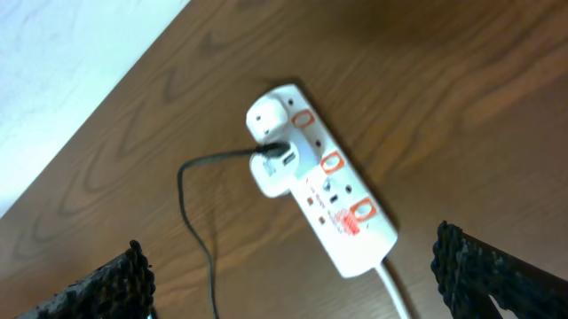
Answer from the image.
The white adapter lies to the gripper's right.
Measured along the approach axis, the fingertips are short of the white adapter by 18.6 centimeters.
